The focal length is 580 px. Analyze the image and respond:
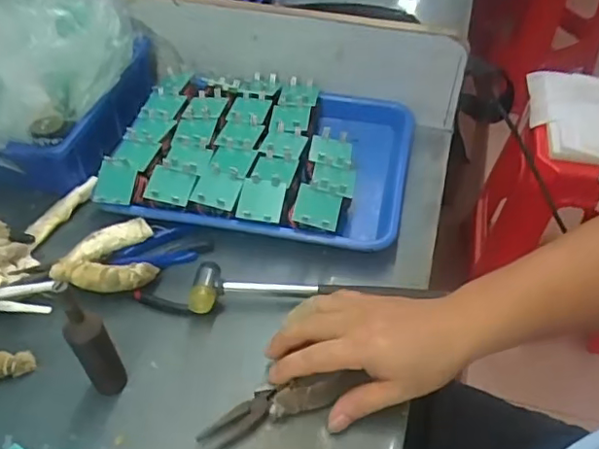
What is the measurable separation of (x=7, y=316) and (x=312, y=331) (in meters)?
0.295

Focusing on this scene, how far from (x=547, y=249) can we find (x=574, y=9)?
1967 mm

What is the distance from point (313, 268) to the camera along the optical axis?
0.630 meters

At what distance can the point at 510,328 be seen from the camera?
17.65 inches

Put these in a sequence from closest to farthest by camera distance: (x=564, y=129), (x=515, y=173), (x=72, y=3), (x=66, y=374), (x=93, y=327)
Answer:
(x=93, y=327) → (x=66, y=374) → (x=72, y=3) → (x=564, y=129) → (x=515, y=173)

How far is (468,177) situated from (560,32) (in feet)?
2.577

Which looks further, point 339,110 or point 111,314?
point 339,110

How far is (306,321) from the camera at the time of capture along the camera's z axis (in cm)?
48.6

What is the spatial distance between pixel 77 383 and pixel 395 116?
493mm

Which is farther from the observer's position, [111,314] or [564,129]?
[564,129]

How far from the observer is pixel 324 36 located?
70.4cm

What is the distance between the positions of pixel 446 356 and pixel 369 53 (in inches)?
15.78

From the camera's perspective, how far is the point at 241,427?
0.468 meters

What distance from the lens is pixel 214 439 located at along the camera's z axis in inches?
18.11

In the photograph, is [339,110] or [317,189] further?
[339,110]

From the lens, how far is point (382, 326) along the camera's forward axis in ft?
1.485

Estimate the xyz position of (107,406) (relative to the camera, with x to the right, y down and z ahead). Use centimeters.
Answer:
(-16.8, 15.9, 49.2)

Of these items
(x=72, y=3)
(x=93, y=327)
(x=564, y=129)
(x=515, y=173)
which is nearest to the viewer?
(x=93, y=327)

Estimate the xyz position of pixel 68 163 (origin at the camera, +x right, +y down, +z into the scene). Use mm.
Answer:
(-253, -65, 640)

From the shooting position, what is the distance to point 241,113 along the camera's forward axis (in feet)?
2.283

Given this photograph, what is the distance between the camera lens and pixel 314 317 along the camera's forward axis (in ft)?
1.586

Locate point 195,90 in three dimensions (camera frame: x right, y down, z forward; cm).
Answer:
(-13.2, -16.9, 75.5)

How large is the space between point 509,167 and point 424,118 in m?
0.815
